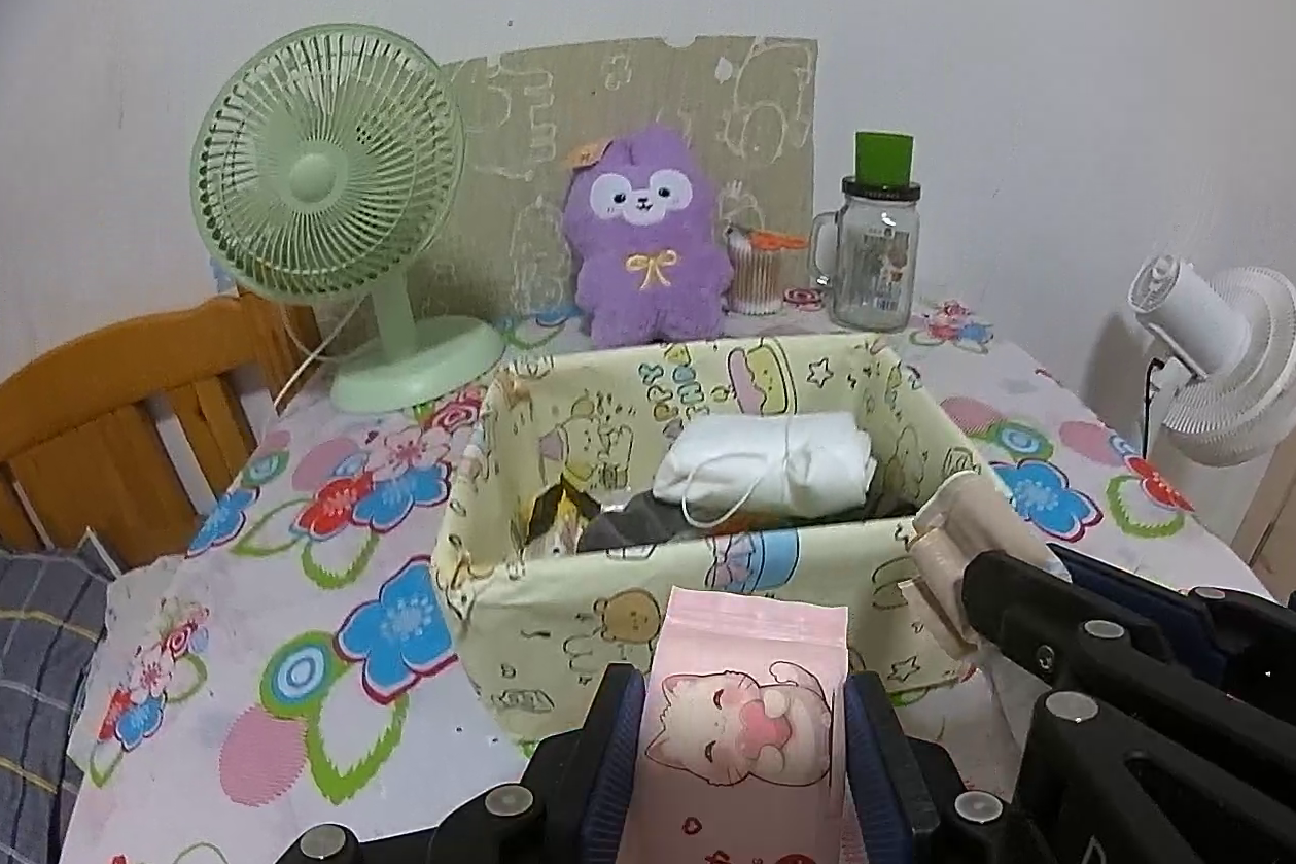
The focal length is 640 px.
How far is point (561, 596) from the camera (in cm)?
17.9
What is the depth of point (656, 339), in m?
0.55
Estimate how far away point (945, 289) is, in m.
0.70
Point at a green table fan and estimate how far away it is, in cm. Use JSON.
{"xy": [327, 154], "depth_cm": 30.1}
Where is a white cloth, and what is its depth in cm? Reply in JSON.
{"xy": [802, 465], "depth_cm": 24.4}
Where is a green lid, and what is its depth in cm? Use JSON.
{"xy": [882, 154], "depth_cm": 47.0}
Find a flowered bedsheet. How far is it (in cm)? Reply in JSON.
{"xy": [293, 689], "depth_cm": 25.1}
